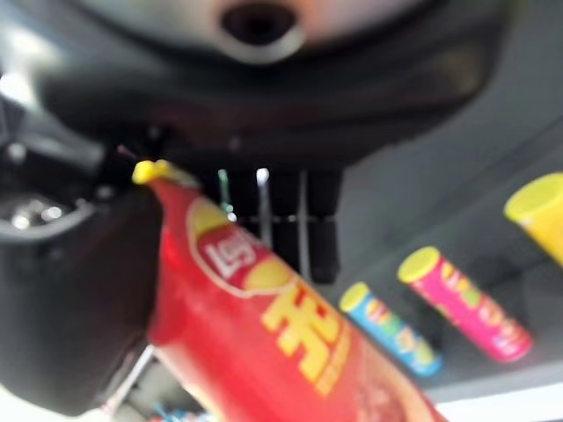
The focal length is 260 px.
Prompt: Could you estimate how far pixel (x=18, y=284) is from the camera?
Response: 0.049 metres

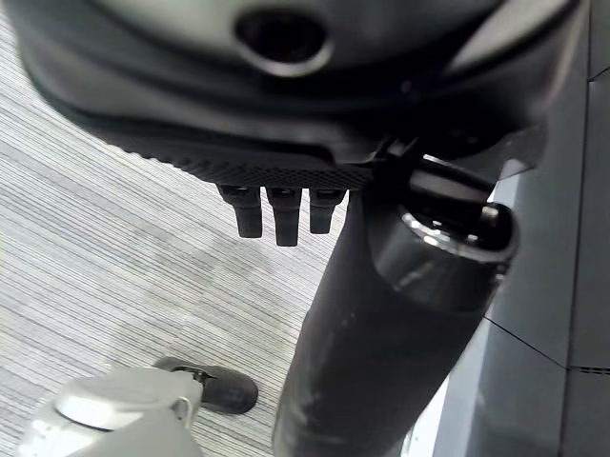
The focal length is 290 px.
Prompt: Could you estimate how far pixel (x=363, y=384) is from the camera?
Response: 0.063 metres

